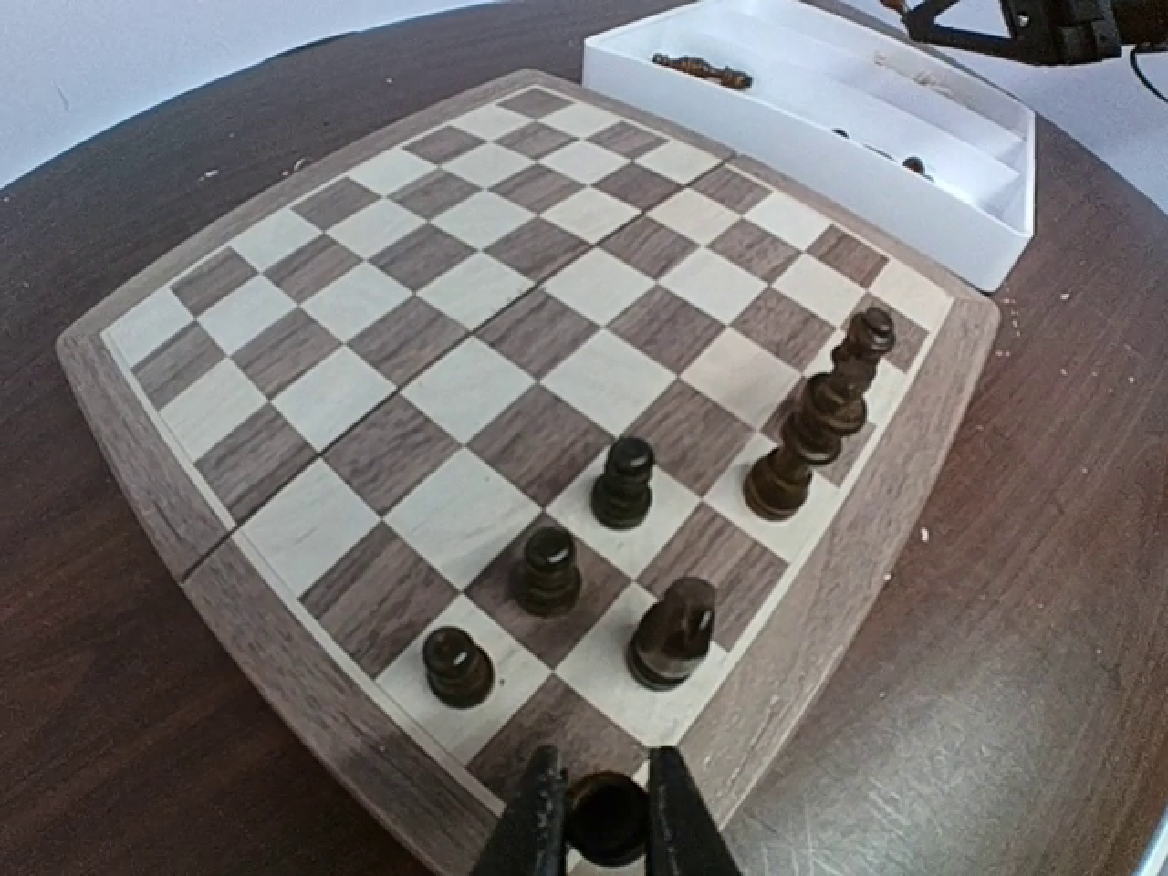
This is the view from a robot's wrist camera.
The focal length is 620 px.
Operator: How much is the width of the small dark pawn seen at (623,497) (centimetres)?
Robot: 1.3 centimetres
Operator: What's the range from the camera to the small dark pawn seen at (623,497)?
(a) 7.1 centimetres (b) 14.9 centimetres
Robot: (b) 14.9 centimetres
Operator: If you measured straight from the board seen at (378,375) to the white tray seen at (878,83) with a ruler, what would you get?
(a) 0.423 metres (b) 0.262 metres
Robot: (a) 0.423 metres
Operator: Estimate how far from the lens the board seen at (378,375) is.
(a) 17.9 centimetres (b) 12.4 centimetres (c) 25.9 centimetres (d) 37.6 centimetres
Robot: (a) 17.9 centimetres
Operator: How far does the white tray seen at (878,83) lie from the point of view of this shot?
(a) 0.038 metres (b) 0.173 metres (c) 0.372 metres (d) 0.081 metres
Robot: (c) 0.372 metres
